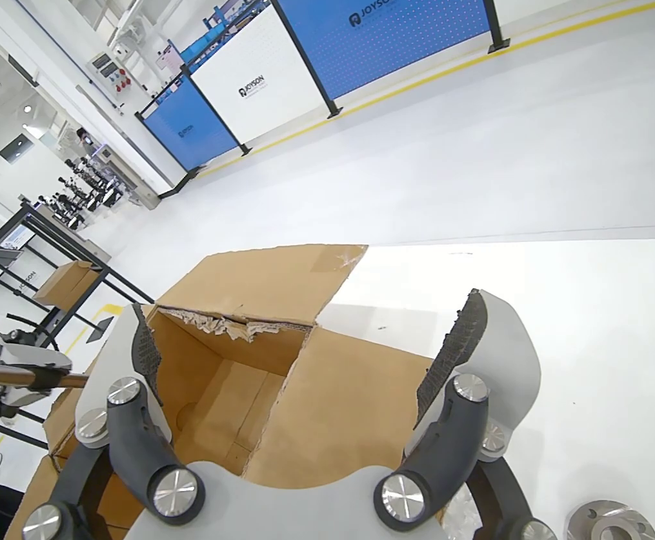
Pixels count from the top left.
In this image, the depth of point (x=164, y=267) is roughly 264.1 centimetres.
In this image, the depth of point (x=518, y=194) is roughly 130.5 centimetres.
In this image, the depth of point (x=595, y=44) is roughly 170.7 centimetres.
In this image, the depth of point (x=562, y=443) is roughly 26.4 centimetres.
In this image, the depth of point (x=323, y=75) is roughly 286.0 centimetres.
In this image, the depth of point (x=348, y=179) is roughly 209.3 centimetres.
